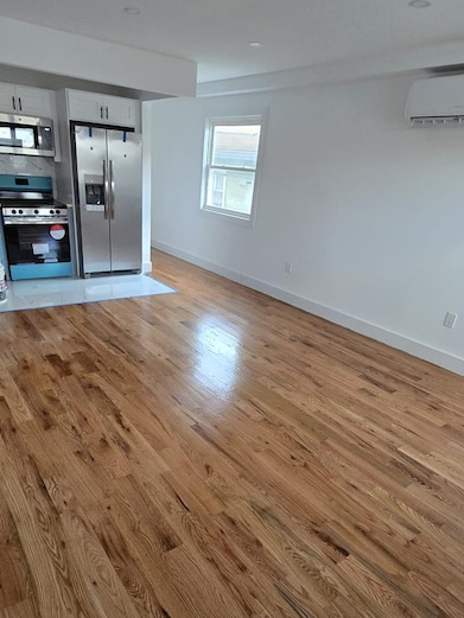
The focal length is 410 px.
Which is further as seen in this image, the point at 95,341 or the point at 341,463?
the point at 95,341

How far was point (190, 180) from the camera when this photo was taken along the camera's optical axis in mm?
6707

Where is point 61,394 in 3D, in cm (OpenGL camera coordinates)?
(-118, -60, -269)

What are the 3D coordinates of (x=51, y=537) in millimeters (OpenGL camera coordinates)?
(-776, -987, -1593)

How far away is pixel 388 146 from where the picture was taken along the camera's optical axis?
4231 mm

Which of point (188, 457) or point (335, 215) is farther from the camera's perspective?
point (335, 215)

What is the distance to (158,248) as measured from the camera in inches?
299

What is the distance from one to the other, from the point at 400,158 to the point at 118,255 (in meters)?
3.31

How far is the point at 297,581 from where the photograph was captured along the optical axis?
1.57m

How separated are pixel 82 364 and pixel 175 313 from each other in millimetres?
1482

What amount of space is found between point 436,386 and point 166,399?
227 centimetres

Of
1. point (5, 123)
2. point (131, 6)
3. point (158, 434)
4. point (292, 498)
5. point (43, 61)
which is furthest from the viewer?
point (5, 123)

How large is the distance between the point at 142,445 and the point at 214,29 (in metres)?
3.17

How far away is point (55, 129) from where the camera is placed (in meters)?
4.95

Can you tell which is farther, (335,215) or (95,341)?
(335,215)

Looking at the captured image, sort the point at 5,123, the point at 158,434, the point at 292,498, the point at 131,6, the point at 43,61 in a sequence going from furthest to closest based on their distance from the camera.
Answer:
the point at 5,123 > the point at 43,61 > the point at 131,6 > the point at 158,434 > the point at 292,498

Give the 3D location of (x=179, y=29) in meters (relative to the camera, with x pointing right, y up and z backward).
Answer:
(-0.44, 2.15, -3.60)

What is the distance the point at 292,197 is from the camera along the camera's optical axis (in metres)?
5.19

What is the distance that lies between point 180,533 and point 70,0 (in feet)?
11.5

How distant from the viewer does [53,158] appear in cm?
509

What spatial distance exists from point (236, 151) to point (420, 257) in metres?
3.02

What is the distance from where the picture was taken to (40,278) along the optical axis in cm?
502

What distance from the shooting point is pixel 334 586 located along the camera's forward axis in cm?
158
